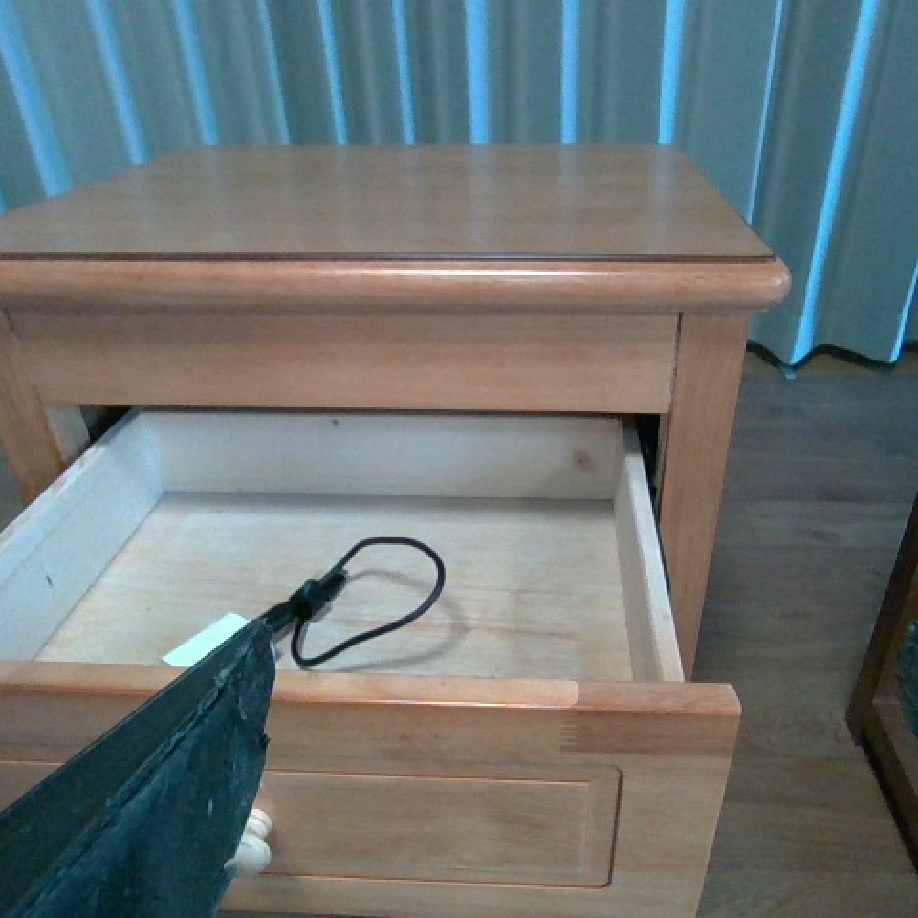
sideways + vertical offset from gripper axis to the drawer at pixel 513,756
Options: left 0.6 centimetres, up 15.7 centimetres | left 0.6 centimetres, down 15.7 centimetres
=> left 0.6 centimetres, down 15.7 centimetres
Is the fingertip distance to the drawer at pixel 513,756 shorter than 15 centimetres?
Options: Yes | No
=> No
